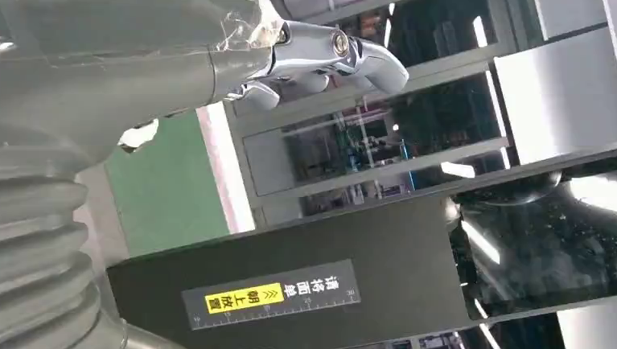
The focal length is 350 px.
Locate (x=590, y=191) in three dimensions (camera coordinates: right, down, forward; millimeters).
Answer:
(267, 17, 313)

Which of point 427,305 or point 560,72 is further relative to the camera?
point 560,72

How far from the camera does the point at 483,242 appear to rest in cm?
33.5

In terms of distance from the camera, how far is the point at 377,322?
36.3 cm

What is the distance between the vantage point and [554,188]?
1.050ft

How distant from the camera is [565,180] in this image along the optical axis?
31.8cm

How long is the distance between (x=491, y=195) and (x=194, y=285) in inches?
13.38

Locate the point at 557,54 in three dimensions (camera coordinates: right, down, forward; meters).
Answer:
(1.463, -0.709, 1.948)

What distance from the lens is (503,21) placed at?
85.00 inches

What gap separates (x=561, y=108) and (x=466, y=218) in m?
2.153

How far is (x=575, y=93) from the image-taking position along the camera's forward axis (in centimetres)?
193.3

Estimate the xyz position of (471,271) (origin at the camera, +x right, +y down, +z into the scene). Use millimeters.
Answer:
(164, 98, 339)

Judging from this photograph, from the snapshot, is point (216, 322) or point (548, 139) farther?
point (548, 139)

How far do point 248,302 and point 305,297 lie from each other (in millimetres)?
67

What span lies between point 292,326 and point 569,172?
0.324 metres

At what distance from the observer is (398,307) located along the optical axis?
357 mm

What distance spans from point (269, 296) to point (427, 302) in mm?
171

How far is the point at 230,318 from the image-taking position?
399 mm

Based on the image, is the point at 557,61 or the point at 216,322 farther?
the point at 557,61

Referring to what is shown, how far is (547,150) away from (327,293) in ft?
7.177

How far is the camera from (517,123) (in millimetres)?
2053
